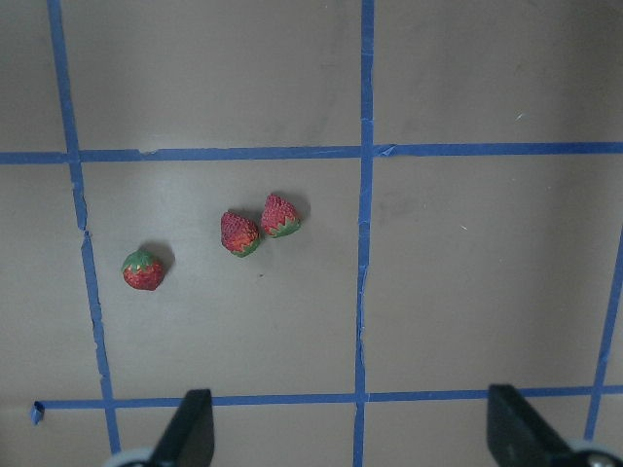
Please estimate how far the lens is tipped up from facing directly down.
About 15°.
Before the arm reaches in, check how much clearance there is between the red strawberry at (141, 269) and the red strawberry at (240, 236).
About 59mm.
